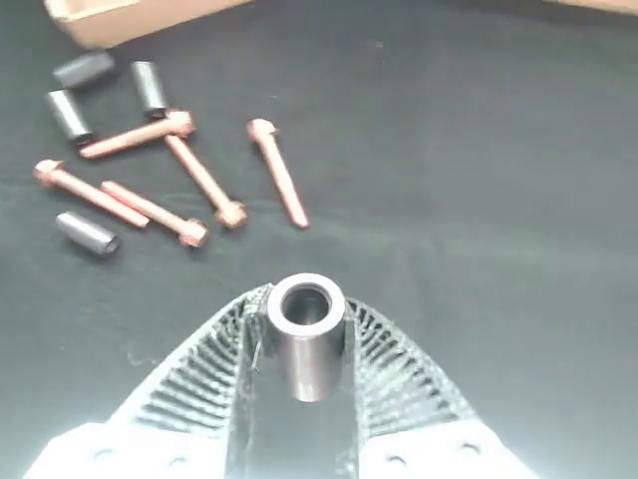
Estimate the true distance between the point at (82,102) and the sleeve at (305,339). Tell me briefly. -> The distance is about 30.0 centimeters.
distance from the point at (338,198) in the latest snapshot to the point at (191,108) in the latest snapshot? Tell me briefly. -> roughly 12.5 centimeters
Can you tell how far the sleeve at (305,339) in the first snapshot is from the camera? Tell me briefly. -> 11.2 centimeters, roughly.
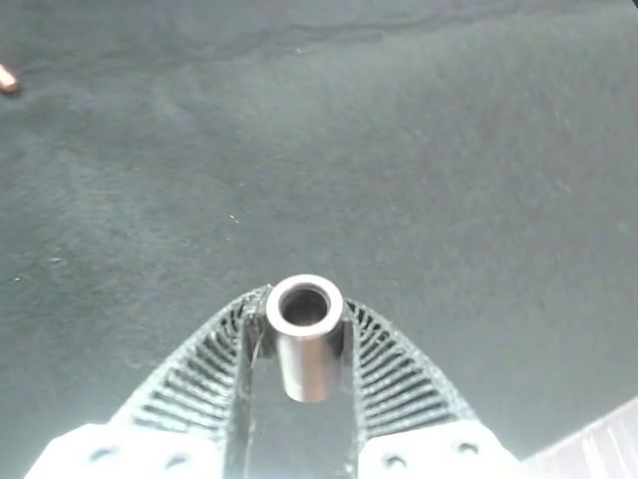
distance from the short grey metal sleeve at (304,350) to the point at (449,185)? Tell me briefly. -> Close to 22.8 centimeters.
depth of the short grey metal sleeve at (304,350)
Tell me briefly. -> I'd say 11.6 centimeters.
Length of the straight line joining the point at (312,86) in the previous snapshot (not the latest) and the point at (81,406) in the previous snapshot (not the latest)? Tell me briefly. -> Straight line: 27.5 centimeters.
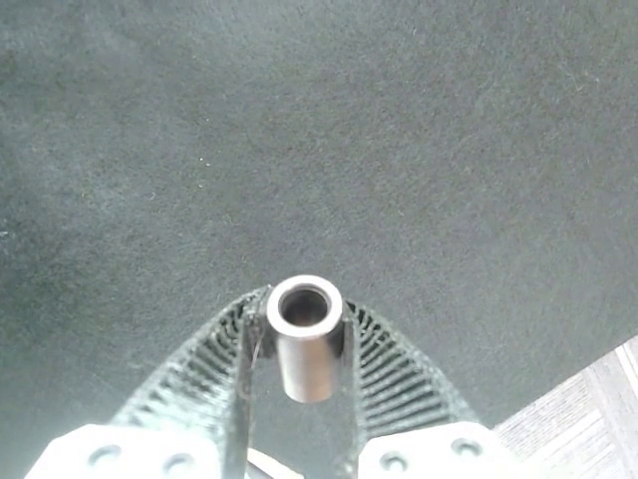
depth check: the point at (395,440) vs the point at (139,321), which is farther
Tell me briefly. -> The point at (139,321) is more distant.
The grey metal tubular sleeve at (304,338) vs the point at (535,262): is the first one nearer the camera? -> Yes
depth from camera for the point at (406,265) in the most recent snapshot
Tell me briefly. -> Estimated at 24.8 centimeters.
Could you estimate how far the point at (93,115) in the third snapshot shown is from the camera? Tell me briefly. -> About 21.8 centimeters from the camera.
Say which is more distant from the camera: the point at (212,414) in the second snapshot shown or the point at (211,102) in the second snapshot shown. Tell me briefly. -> Farther: the point at (211,102) in the second snapshot shown
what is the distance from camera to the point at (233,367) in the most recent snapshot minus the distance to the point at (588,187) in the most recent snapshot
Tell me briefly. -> About -18.0 centimeters.
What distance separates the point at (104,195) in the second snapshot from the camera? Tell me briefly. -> It's 24.9 centimeters away.
